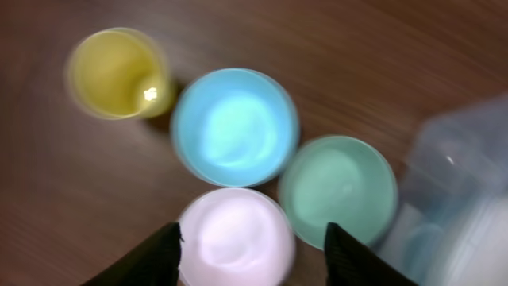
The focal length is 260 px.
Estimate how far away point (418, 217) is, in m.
0.316
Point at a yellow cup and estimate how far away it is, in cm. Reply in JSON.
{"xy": [115, 73], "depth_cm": 25.7}
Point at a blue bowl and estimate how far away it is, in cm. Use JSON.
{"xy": [235, 126], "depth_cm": 30.5}
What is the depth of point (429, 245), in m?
0.314
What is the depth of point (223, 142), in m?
0.304
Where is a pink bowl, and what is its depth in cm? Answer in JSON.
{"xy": [236, 237], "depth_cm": 30.4}
